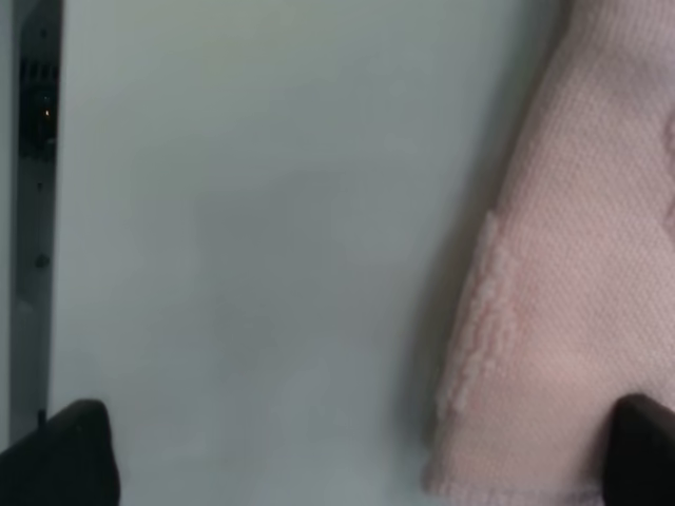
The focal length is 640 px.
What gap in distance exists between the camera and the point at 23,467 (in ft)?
0.312

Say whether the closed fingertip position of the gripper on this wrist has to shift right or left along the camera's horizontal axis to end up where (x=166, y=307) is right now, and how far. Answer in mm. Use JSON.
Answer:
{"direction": "left", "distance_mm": 32}

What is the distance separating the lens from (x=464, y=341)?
10.7 centimetres

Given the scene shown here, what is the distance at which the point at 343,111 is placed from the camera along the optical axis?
99mm

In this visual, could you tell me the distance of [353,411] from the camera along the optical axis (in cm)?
11.8

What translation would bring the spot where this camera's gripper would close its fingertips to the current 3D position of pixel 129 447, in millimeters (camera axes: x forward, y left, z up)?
(1, 42, -6)

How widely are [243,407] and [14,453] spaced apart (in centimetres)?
3.7

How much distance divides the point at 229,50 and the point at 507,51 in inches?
1.62

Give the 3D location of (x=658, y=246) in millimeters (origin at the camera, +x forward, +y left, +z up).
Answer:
(105, -51, 1)

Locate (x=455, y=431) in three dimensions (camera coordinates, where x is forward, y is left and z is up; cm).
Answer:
(11.2, -2.0, -3.1)

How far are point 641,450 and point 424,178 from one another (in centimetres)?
6.1

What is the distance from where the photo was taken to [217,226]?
0.105 meters

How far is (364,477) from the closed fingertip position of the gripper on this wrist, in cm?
1.3

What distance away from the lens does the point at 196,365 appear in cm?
11.5

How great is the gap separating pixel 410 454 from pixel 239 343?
3.9 cm

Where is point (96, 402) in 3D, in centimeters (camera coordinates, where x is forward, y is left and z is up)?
(11.7, 4.4, -2.7)

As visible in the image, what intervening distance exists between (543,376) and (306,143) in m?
0.055

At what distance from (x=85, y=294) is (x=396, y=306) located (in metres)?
0.053

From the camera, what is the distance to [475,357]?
10.7 cm

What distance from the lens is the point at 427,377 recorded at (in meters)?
0.116

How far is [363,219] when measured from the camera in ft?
0.344
